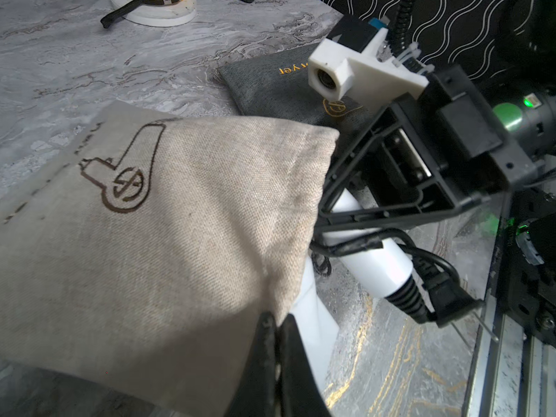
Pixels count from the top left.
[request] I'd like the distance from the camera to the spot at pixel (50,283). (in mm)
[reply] Roughly 137 millimetres from the viewpoint.
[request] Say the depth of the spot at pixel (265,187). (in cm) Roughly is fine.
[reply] Roughly 12 centimetres from the viewpoint.
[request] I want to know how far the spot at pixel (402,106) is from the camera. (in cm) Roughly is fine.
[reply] I'd estimate 13 centimetres.
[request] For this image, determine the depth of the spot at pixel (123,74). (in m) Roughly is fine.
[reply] The spot at pixel (123,74) sits about 0.29 metres away.
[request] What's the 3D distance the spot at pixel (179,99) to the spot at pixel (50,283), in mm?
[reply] Somewhere around 224 millimetres.
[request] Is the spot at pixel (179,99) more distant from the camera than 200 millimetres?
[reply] yep
